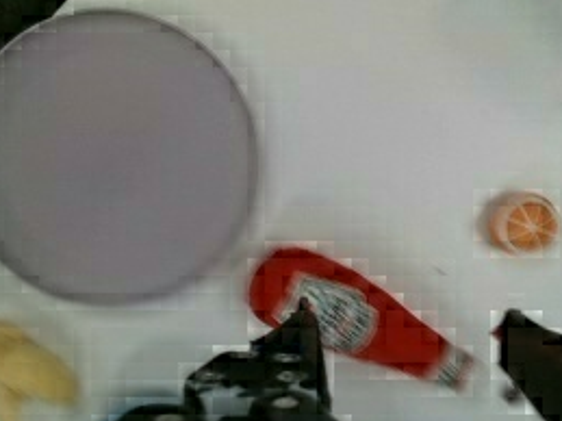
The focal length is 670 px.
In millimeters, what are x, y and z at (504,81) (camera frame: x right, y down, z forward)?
(198, -114, 593)

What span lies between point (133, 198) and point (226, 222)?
8.1 centimetres

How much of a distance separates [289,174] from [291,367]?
18.22 inches

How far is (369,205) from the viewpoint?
0.584 m

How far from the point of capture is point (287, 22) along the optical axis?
1.936ft

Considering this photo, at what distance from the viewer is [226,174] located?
581 mm

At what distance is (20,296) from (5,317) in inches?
0.88

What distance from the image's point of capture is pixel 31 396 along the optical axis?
55.8 cm

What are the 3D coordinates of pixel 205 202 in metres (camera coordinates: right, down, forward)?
(-0.066, -0.007, 0.579)

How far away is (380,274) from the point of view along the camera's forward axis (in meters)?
0.582

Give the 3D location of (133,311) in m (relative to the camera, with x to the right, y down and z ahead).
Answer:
(-0.126, 0.086, 0.572)

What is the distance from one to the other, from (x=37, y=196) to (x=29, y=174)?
0.019m

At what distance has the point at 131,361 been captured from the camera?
0.573 meters

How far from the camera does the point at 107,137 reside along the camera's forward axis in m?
0.565

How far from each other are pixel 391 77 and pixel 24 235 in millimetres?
343

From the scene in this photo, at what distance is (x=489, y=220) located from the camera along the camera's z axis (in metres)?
0.588

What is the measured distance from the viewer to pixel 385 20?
59.4 centimetres

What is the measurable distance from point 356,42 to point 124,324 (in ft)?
1.044
